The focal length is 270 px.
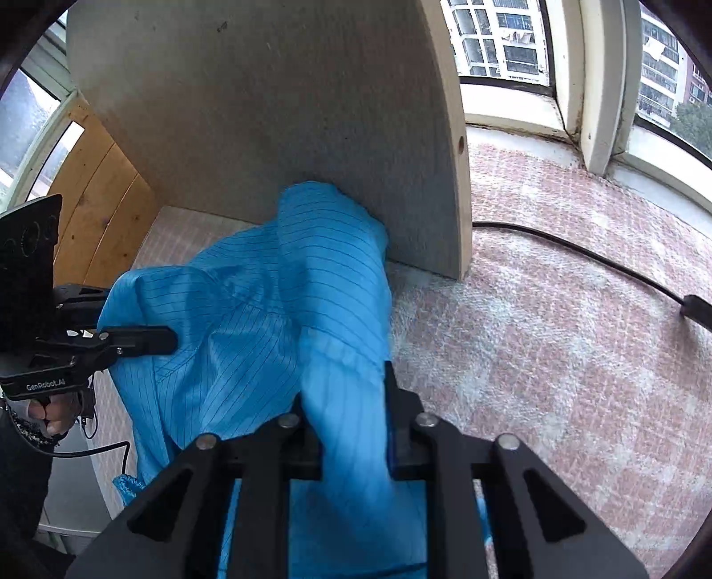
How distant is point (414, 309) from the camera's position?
5.55 inches

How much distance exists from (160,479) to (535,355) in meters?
0.147

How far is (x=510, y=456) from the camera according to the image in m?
0.058

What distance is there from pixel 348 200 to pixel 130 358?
0.156m

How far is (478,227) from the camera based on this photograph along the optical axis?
0.138 meters

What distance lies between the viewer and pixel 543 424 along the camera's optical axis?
90mm

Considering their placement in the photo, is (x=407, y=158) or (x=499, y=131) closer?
(x=407, y=158)

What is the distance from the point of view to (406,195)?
10.6cm

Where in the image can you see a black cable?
[581, 249]

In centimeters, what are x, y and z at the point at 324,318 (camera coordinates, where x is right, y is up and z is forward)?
(-1.1, -0.7, 9.2)

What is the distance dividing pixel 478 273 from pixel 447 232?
34mm

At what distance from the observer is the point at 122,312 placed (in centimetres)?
12.2

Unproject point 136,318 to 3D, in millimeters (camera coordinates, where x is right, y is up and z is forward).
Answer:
(-134, -12, 128)

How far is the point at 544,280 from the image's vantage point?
11.2 cm

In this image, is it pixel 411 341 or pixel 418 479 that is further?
pixel 411 341

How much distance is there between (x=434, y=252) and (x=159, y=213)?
1.589 feet

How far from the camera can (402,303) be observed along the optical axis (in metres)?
0.146

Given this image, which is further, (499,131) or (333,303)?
(499,131)
